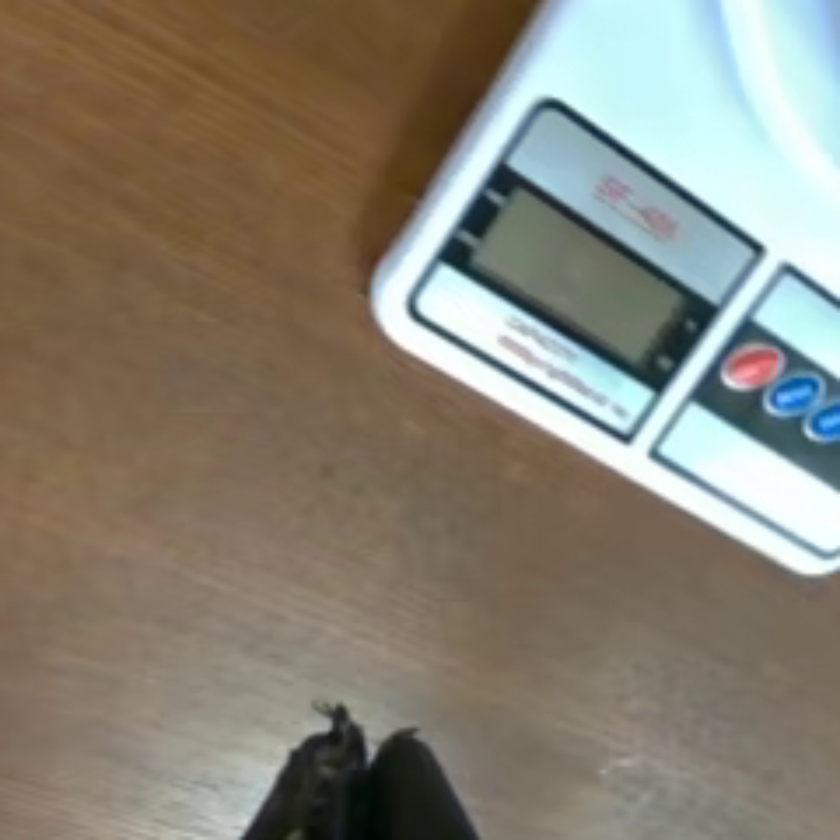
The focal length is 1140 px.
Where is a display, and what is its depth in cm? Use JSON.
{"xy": [544, 253], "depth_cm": 25.2}
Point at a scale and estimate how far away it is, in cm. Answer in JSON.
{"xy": [740, 302], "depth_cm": 26.7}
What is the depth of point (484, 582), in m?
0.290
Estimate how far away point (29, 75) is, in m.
0.231
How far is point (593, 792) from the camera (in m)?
0.316
